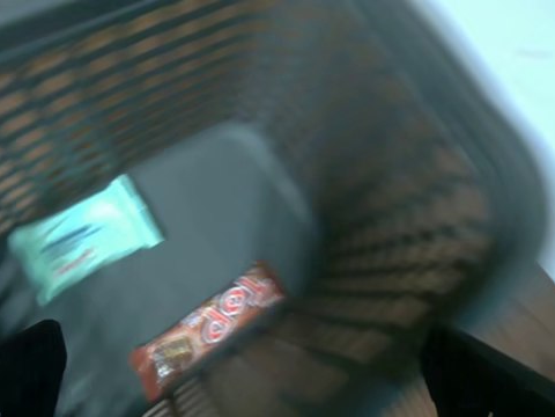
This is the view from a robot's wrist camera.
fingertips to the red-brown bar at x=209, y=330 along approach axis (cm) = 23
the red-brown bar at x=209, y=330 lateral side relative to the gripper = left
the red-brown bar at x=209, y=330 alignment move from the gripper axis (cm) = left: 3, down: 22
